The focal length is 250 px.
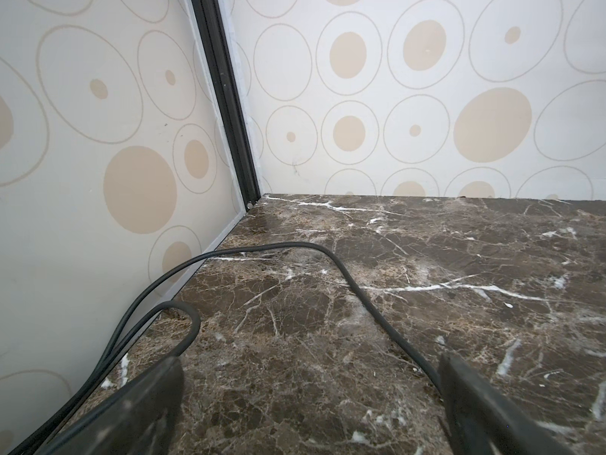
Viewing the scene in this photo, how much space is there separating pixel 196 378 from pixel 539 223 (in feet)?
1.47

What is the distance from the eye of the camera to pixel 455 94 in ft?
1.26

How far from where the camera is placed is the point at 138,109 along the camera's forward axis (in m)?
0.32

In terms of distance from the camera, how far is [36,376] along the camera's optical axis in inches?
9.30

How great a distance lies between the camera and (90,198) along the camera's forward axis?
0.27 meters

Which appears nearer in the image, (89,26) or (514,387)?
(514,387)

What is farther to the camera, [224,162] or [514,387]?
[224,162]

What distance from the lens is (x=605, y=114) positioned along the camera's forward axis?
347 mm

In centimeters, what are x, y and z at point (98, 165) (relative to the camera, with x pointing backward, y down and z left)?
(-27.9, -6.2, 21.9)

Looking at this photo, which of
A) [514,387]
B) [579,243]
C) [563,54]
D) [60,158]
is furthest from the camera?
[563,54]

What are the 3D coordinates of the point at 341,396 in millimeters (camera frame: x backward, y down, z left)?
(-198, 123, -30)

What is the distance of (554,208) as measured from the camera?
35.9 cm

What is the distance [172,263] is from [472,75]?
20.32 inches

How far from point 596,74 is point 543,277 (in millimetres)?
288

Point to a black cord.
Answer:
(383, 322)

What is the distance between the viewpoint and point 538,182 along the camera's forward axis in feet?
1.34

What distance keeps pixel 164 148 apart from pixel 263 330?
0.27m

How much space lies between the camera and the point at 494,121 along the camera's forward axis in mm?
387
